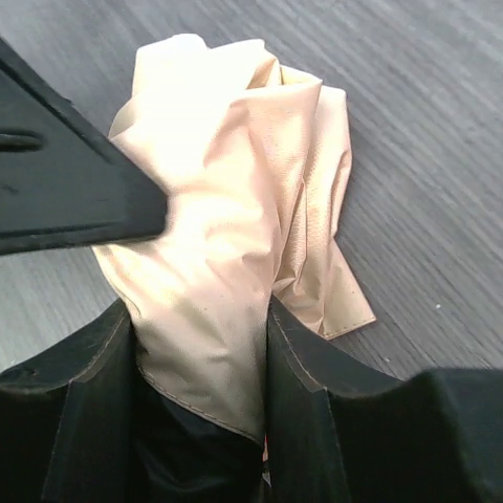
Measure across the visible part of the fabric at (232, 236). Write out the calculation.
Actual span ≈ 8.3 cm
Opposite edges: (96, 254), (338, 223)
Span in pixels = √((338 − 96)² + (254 − 223)²) = 244 px
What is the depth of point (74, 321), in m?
0.191
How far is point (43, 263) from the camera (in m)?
0.202
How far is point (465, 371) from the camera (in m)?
0.037
